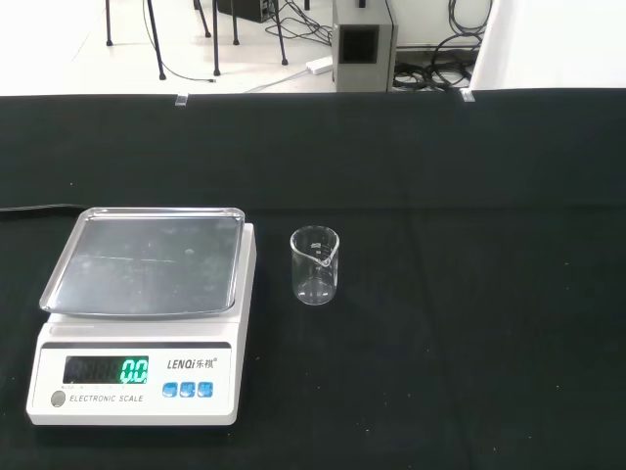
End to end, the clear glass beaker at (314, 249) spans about 3.5 in.
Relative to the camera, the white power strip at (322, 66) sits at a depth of 106.7 in.
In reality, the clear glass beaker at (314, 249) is 1.9 in wide.
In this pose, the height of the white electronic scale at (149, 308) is 3.0 in.
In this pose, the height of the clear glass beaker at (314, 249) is 3.0 in.
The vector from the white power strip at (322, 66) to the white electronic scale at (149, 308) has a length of 90.9 in.
